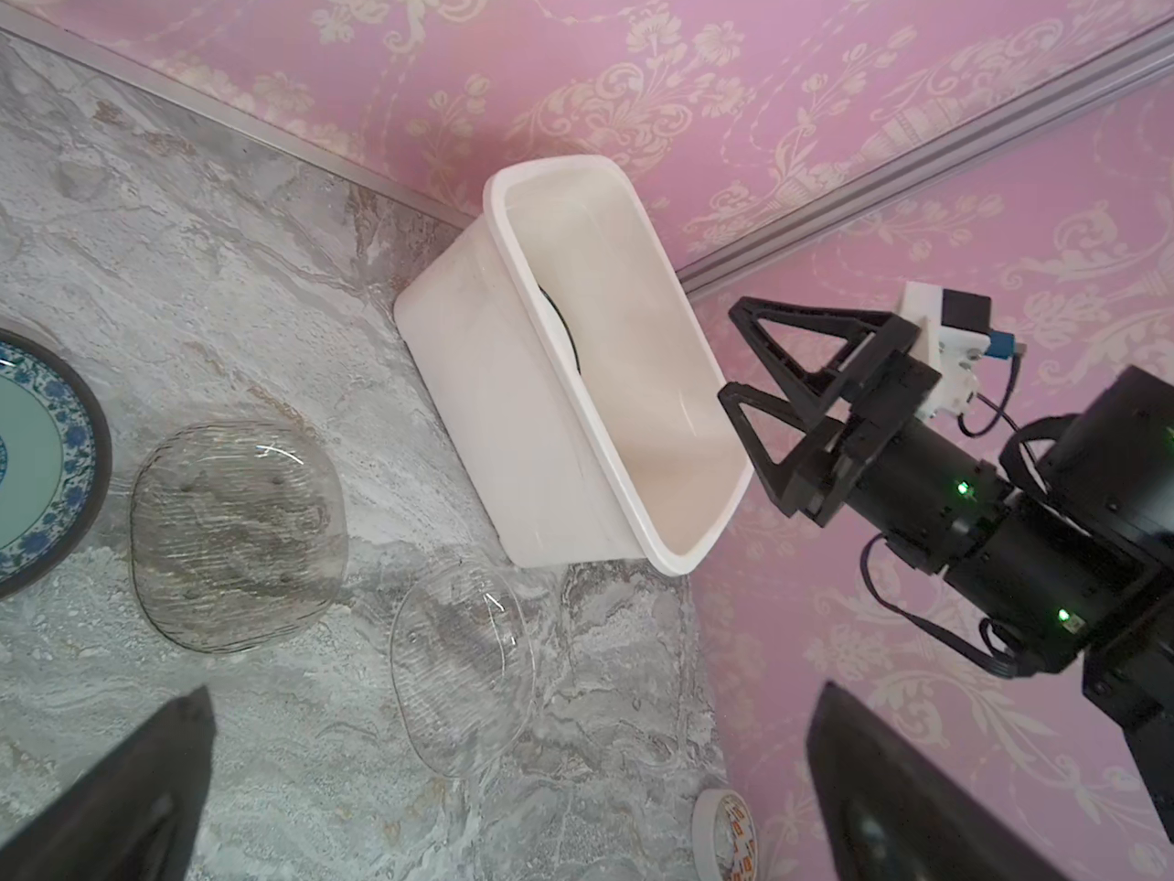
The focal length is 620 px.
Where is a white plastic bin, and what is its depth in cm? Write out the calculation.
Pixel: (605, 463)
Edge pixels: (484, 192), (666, 573)
Apparent size = sqrt((666 - 484)^2 + (573 - 192)^2) = 422 px
Actual size: about 29.7 cm
Distance from the camera = focal length * actual size / apparent size = 620 * 29.7 / 422 = 43.6 cm
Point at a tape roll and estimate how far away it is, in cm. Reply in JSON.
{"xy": [721, 832], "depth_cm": 65.4}
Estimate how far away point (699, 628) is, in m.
0.766
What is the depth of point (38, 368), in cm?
37.1
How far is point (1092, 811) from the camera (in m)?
0.547
